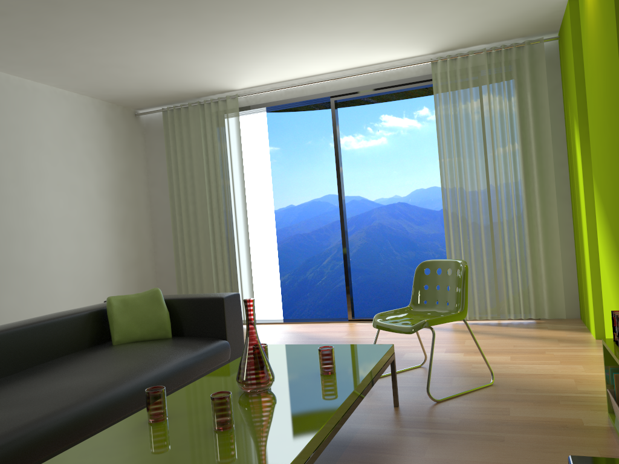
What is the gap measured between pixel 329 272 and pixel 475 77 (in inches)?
290

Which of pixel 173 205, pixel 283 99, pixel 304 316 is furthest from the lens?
pixel 304 316

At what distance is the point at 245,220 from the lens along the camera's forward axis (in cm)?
598

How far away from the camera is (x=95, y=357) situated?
10.2ft

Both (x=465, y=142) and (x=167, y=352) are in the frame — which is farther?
(x=465, y=142)

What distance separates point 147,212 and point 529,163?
4.32 meters

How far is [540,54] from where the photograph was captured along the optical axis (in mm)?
4899

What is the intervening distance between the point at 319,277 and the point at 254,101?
6.48m

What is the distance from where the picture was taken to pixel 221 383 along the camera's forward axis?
247cm

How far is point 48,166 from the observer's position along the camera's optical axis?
5.15 m

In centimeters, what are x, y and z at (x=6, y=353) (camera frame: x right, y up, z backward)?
(-164, -66, -289)

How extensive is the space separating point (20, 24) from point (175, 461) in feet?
11.3

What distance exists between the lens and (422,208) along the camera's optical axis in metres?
11.6

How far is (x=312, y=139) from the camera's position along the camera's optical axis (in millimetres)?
11963

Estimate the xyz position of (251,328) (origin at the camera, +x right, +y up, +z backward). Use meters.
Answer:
(-0.25, -0.42, -2.30)

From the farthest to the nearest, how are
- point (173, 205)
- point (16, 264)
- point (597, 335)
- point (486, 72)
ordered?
1. point (173, 205)
2. point (486, 72)
3. point (16, 264)
4. point (597, 335)

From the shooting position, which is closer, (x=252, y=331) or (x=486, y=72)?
(x=252, y=331)

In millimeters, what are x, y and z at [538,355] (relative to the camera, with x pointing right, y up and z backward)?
(1627, -879, -3813)

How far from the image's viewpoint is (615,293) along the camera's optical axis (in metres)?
3.19

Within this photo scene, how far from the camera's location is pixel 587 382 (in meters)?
3.14

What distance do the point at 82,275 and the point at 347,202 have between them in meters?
7.30

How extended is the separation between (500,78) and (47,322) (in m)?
4.32

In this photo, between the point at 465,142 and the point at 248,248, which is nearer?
the point at 465,142
